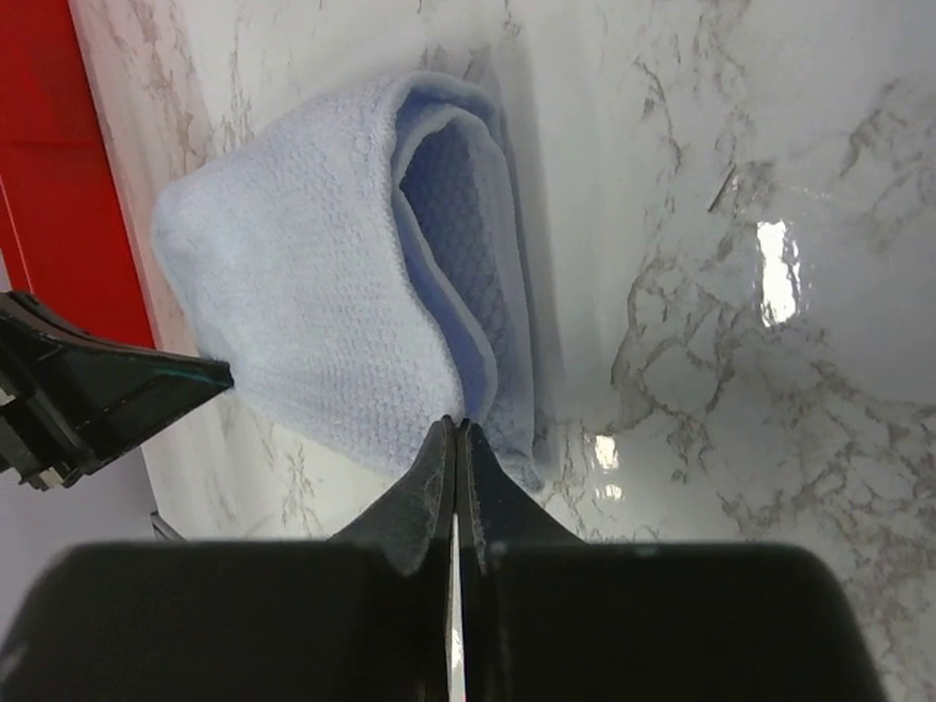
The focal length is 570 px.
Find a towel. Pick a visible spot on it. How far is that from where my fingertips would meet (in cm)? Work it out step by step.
Where the fingertips would meet: pixel (457, 432), depth ≈ 14.9 cm
Towel: pixel (322, 293), depth ≈ 19.4 cm
Ahead = object depth - fingertip depth = 19.4 - 14.9 = 4.5 cm
Right of the fingertips ≈ -4.7 cm
Down from the fingertips ≈ -4.1 cm
Straight-line distance = √(ahead² + right² + down²) = √(4.5² + (-4.7)² + (-4.1)²) = 7.7 cm
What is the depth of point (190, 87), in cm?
30.7
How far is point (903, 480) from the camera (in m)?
0.097
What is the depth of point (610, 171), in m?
0.127
